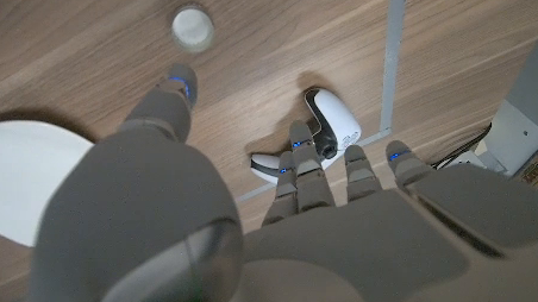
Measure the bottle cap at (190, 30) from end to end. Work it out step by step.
Physical size: about 3.8 cm
Endpoints: (178, 43), (207, 14)
Apparent size = sqrt((207 - 178)^2 + (43 - 14)^2) = 41 px
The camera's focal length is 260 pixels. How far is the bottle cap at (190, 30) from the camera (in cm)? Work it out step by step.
Depth = focal length * physical size / apparent size = 260 * 3.8 / 41 = 24.1 cm
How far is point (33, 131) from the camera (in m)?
0.28
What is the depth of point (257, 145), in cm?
41.8
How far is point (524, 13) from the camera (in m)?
0.36
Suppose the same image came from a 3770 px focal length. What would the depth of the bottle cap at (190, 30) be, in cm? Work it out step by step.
Depth = focal length * physical size / apparent size = 3770 * 3.8 / 41 = 349.4 cm
